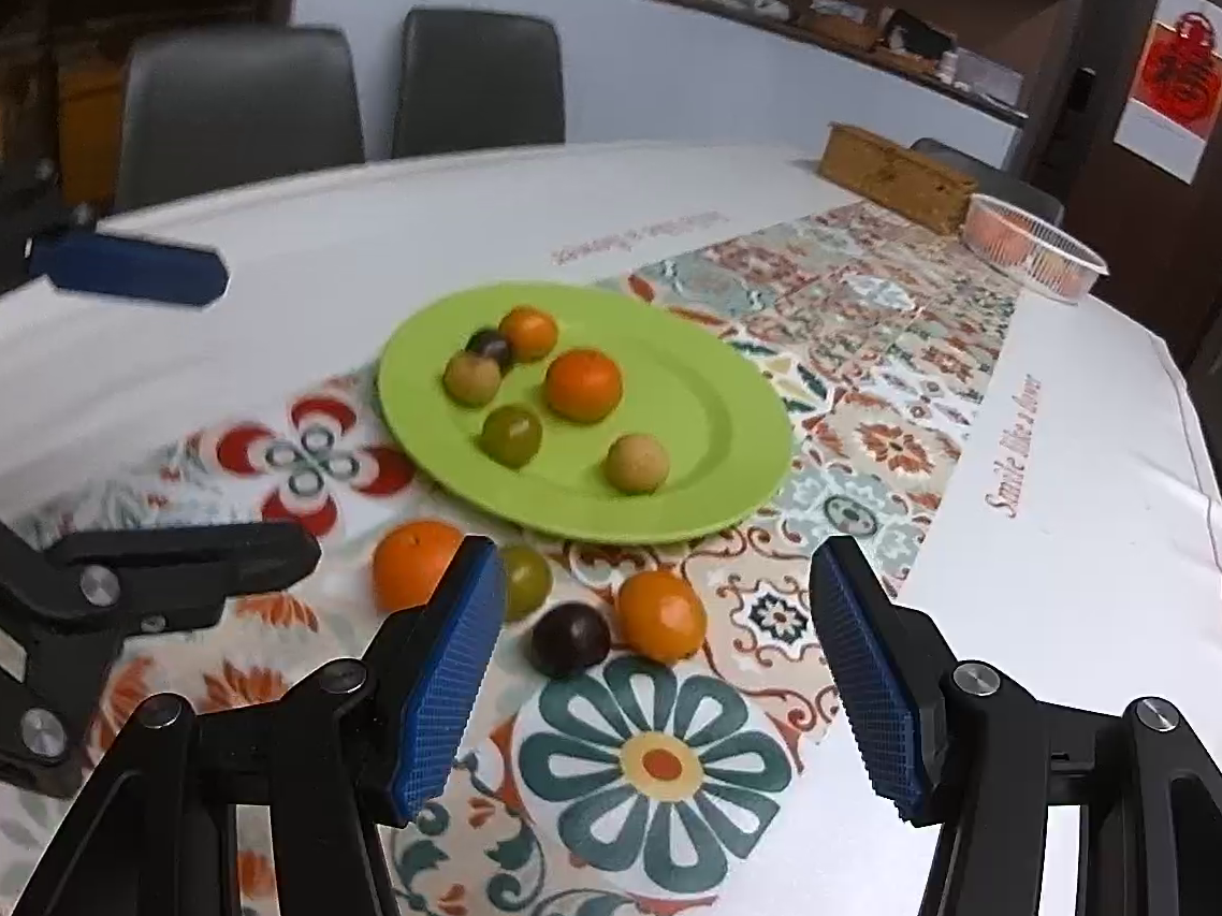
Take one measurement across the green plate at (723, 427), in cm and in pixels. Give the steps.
Actual size ~ 21.0 cm
Opposite edges: (378, 375), (790, 452)
Apparent size = sqrt((790 - 378)**2 + (452 - 375)**2) = 419 px
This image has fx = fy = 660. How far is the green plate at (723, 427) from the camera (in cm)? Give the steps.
Depth = focal length * actual size / apparent size = 660 * 21.0 / 419 = 33.1 cm
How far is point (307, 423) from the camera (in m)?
0.287
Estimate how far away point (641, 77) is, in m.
1.599
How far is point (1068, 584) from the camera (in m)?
0.324
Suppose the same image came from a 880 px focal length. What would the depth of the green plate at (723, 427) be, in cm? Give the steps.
Depth = focal length * actual size / apparent size = 880 * 21.0 / 419 = 44.1 cm
